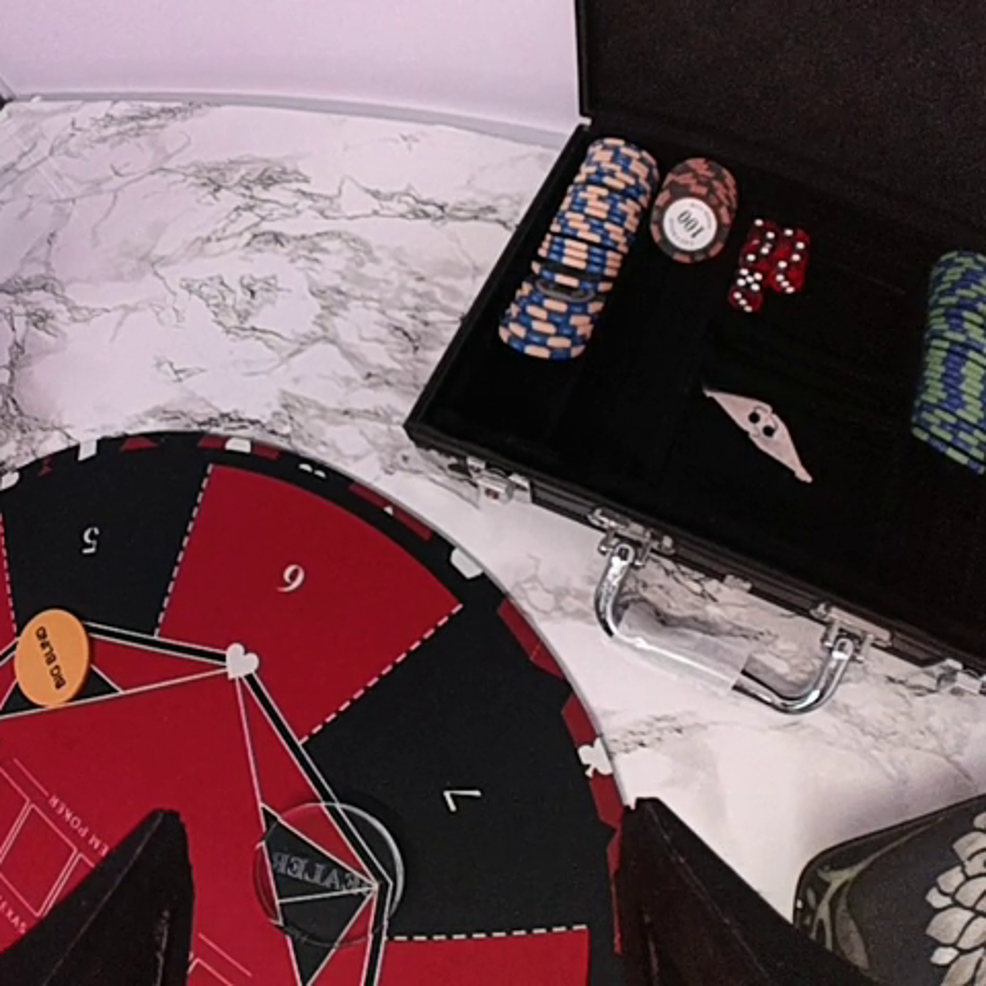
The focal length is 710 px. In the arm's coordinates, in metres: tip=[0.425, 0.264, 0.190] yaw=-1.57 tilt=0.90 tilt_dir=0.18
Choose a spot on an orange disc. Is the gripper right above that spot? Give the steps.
Orange disc: at (52, 658)
Where the gripper would land: (501, 809)
Gap right in the image ≈ -0.214 m
Gap up in the image ≈ 0.064 m
Image right, in the arm's axes = (cos(yaw), sin(yaw)) = (cos(-1.57), sin(-1.57)) = (0.001, -1.000)
Image up, in the arm's axes = (-sin(yaw), cos(yaw)) = (1.000, 0.001)
Move = gap right × image right + gap up × image up = -0.214 × (0.001, -1.000) + 0.064 × (1.000, 0.001) = (0.064, 0.214) m
Target = tip + move = (0.425, 0.264) + (0.064, 0.214) = (0.489, 0.478) m
Distance to move = √(0.064² + 0.214²) = 0.223 m
Lined up (within 0.02 m)? 0.223 ≥ 0.02, so no
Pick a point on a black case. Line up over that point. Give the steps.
Black case: at (900, 132)
Where the gripper would land: (501, 809)
Gap right in the image ≈ 0.218 m
Gap up in the image ≈ 0.256 m
Image right, in the arm's axes = (cos(yaw), sin(yaw)) = (cos(-1.57), sin(-1.57)) = (0.001, -1.000)
Image up, in the arm's axes = (-sin(yaw), cos(yaw)) = (1.000, 0.001)
Move = gap right × image right + gap up × image up = 0.218 × (0.001, -1.000) + 0.256 × (1.000, 0.001) = (0.256, -0.218) m
Target = tip + move = (0.425, 0.264) + (0.256, -0.218) = (0.681, 0.046) m
Distance to move = √(0.256² + (-0.218)²) = 0.336 m
Lined up already (within 0.02 m)? 0.336 ≥ 0.02, so no
